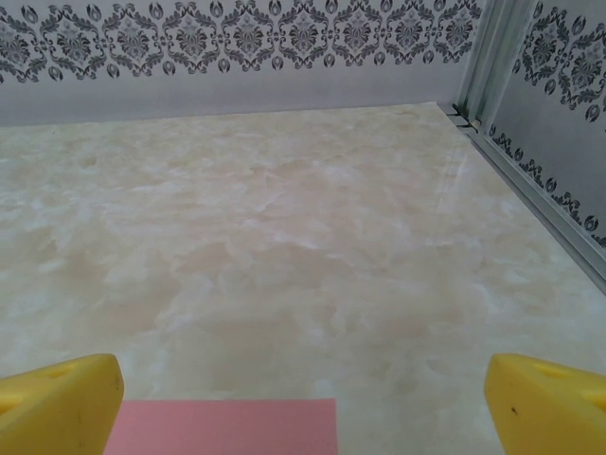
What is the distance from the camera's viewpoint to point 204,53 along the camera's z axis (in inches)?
17.58

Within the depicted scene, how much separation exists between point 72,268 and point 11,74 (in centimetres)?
33.2

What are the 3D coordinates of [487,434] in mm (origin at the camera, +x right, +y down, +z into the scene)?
(94, 104, 189)

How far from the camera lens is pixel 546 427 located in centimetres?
7.2

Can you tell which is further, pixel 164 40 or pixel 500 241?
pixel 164 40

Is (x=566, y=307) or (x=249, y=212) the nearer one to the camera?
(x=566, y=307)

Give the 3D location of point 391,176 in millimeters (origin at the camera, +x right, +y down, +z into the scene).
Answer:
(85, -53, 360)

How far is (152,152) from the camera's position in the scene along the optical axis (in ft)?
1.30

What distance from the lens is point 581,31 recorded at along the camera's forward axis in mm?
329

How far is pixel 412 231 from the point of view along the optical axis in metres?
0.30

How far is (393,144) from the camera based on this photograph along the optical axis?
406 mm

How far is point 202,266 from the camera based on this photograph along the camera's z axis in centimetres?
27.3

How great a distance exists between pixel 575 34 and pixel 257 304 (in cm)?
37.0

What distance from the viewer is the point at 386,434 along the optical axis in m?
0.19

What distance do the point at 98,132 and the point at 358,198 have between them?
12.38 inches

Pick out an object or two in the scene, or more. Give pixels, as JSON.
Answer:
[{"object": "aluminium frame rail", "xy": [530, 180]}]

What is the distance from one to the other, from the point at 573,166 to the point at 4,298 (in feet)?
1.58

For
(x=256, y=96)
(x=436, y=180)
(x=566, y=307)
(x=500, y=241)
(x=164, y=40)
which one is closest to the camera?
(x=566, y=307)
